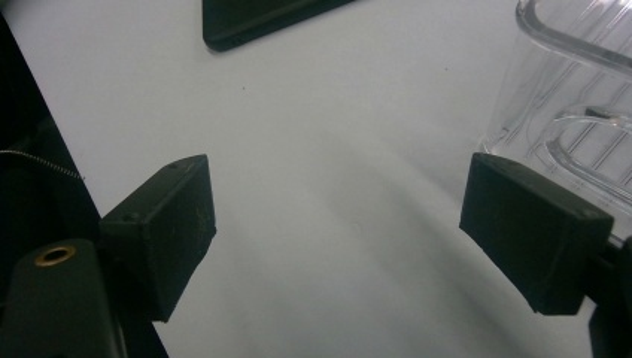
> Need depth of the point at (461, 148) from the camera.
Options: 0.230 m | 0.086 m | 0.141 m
0.141 m
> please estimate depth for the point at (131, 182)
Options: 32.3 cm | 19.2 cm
19.2 cm
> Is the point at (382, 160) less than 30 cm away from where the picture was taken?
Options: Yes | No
Yes
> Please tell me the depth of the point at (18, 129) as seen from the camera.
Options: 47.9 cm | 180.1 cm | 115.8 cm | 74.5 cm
115.8 cm
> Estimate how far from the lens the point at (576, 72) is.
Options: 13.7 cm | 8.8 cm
13.7 cm
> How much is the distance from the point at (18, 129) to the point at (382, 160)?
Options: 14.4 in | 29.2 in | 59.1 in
59.1 in
